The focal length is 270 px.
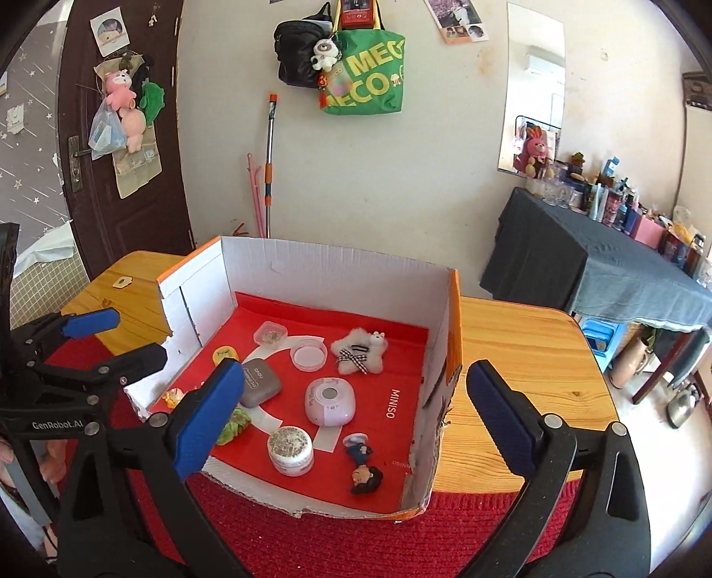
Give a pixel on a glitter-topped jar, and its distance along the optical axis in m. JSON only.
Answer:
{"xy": [292, 449], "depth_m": 0.172}

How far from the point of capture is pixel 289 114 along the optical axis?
107.6 centimetres

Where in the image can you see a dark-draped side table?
(601, 267)

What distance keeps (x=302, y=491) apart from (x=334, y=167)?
1.238 m

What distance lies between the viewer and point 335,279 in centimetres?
30.1

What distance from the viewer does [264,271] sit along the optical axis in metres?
0.320

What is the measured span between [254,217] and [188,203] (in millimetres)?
525

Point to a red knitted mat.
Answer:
(334,543)

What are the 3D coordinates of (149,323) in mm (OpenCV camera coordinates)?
(-308, 61, 325)

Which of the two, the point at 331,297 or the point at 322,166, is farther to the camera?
the point at 322,166

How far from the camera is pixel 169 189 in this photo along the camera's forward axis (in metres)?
1.296

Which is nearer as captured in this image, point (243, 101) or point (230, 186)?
point (243, 101)

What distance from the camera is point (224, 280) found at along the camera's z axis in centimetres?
33.2

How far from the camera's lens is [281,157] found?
120.5 centimetres

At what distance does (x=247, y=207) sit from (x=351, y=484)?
1.473m

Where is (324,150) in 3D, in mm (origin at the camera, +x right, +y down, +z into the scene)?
(-138, -611, 1151)

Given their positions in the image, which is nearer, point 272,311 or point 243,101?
point 272,311

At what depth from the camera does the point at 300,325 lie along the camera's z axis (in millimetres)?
334

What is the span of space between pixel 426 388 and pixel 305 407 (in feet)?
0.396

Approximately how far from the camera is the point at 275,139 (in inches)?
45.62
